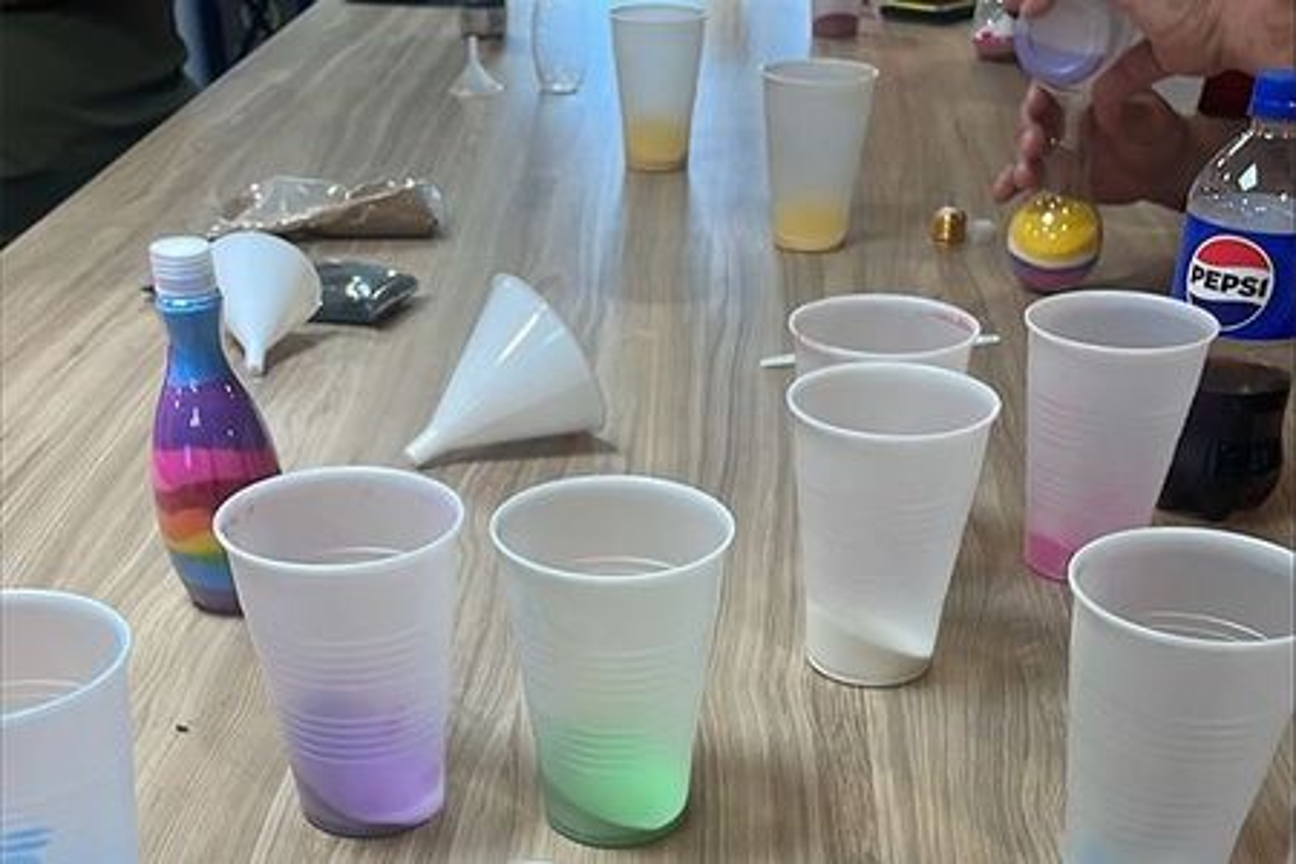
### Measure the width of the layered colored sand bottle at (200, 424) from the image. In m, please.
0.040 m

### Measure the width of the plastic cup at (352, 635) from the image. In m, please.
0.064 m

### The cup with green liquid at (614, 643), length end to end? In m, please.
0.119 m

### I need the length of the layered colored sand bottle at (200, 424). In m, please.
0.140 m

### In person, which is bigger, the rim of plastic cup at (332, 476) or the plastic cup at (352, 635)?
the plastic cup

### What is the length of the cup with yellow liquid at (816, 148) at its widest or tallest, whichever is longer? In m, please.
0.102 m

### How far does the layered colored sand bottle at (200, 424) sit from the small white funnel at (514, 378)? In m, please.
0.180 m

